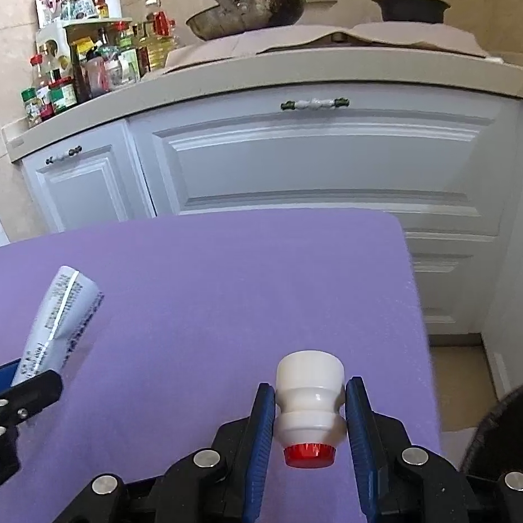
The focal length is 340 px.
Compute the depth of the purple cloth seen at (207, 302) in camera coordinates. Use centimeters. 25.5 centimeters
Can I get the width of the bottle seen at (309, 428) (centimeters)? 2.0 centimeters
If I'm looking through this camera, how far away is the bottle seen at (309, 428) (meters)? 0.107 meters
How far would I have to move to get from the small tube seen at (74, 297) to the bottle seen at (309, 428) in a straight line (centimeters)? 14.6 centimeters
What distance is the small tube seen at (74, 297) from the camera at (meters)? 0.157 meters
